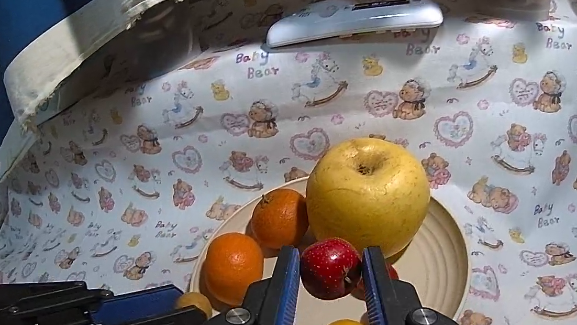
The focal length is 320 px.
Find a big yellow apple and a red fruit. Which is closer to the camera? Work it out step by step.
Big yellow apple: pixel (366, 188), depth: about 19.3 cm
Red fruit: pixel (331, 271), depth: about 11.9 cm
Comparison: 11.9 < 19.3
Answer: red fruit
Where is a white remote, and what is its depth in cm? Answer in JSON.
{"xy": [331, 18], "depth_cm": 22.5}
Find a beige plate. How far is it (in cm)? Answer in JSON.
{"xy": [433, 261], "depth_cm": 21.3}
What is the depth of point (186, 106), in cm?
27.2
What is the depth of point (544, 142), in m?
0.241
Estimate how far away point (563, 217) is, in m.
0.257
